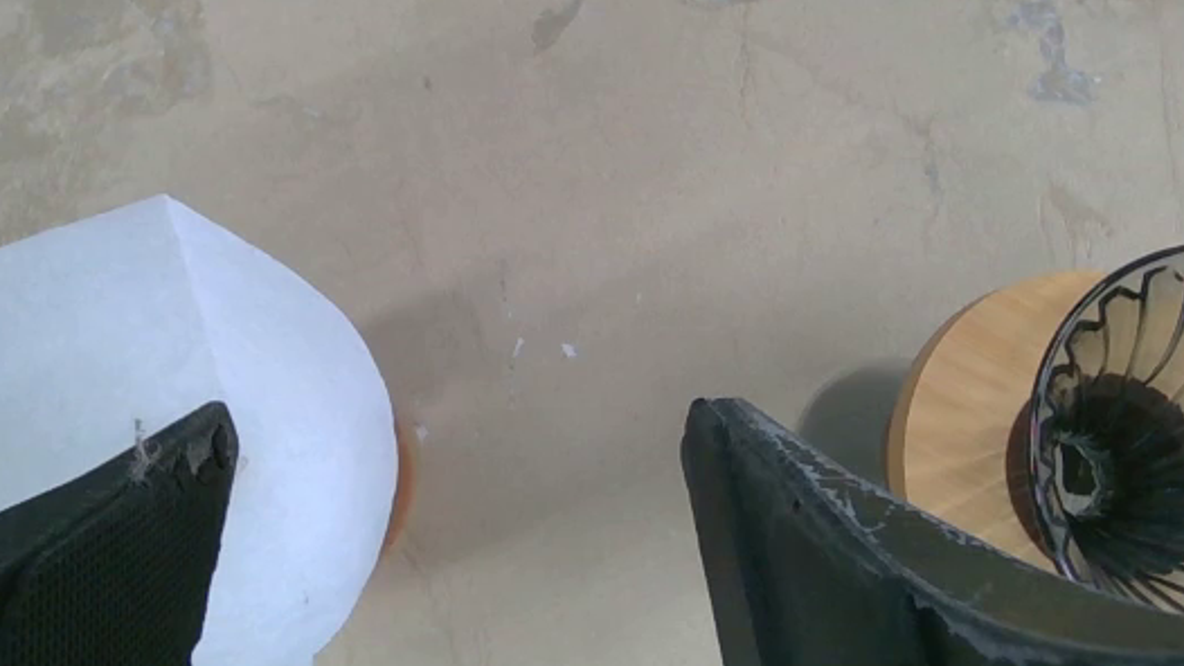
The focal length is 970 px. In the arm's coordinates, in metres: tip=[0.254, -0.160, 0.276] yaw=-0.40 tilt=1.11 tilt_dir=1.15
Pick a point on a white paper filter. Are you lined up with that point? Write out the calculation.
White paper filter: pixel (127, 318)
Spot straight below the gripper: (481, 496)
Gap right in the image: about -0.074 m
Gap up in the image: about 0.027 m
Image right, in the arm's axes = (cos(yaw), sin(yaw)) = (cos(-0.40), sin(-0.40)) = (0.921, -0.389)
Image up, in the arm's axes = (-sin(yaw), cos(yaw)) = (0.389, 0.921)
Move = gap right * image right + gap up * image up = -0.074 * (0.921, -0.389) + 0.027 * (0.389, 0.921) = (-0.058, 0.054) m
New position = tip + move = (0.254, -0.160) + (-0.058, 0.054) = (0.196, -0.106) m
Distance to move = sqrt((-0.058)^2 + 0.054^2) = 0.079 m
Lined up (within 0.02 m)? 0.079 >= 0.02, so no
